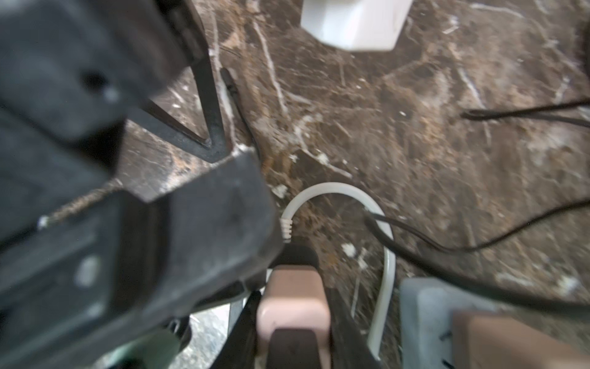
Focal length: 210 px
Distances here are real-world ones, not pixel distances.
From pixel (513, 185) to pixel (448, 239) it is 6.2 centimetres.
The distance between the camera and pixel (448, 239) comes out to 14.6 centimetres.
The camera depth at pixel (513, 185) is 15.0 centimetres.
In camera coordinates, pixel (498, 228) has a depth of 14.6 centimetres.
